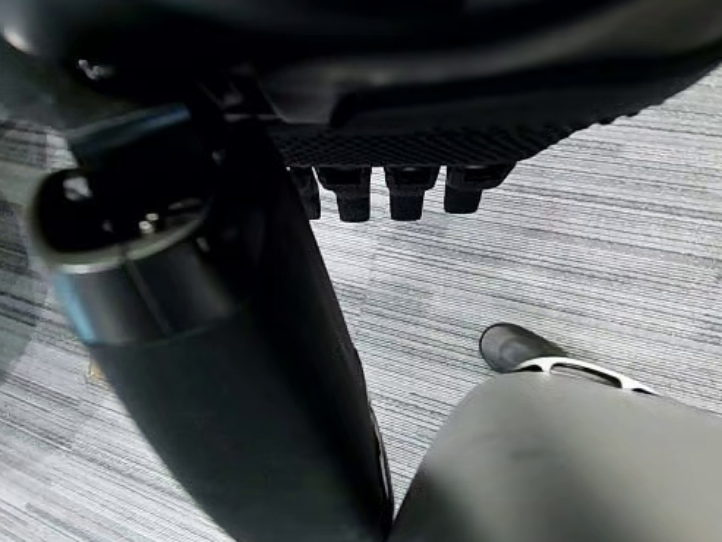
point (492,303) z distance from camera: 58.9 centimetres
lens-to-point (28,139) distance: 89.9 centimetres
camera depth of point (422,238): 62.9 centimetres
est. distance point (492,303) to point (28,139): 91.7 centimetres
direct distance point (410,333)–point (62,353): 65.1 centimetres
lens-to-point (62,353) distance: 82.6 centimetres
